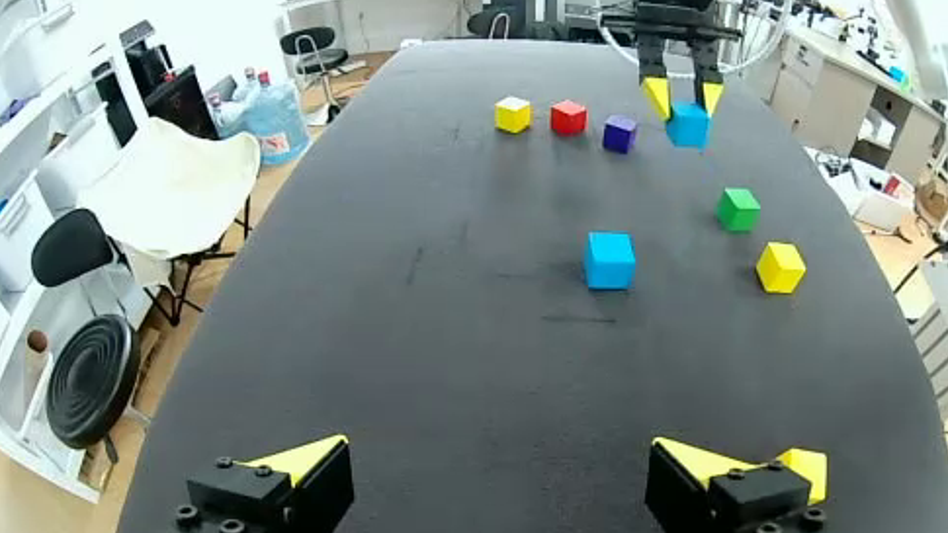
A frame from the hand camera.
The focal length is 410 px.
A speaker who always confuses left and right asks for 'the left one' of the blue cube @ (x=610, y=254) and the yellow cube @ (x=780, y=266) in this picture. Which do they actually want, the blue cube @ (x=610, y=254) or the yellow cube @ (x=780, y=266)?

The yellow cube.

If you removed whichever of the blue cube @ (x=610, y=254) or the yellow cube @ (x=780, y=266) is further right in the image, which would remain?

The blue cube.

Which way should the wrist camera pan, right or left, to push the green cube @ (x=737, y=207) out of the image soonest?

Left.

